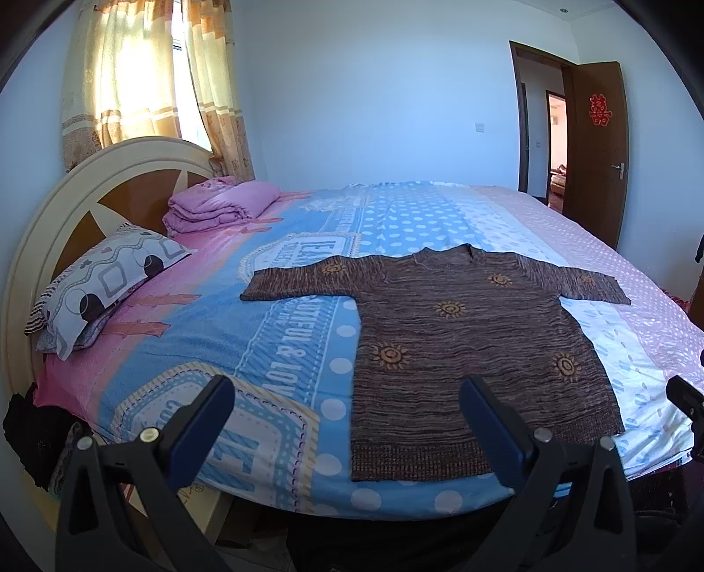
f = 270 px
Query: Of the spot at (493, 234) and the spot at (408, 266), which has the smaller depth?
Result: The spot at (408, 266).
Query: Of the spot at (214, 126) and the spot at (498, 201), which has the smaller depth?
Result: The spot at (498, 201).
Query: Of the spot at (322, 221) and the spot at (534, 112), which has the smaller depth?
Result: The spot at (322, 221).
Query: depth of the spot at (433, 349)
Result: 36.7 cm.
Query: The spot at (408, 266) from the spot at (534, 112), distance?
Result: 437.0 cm.
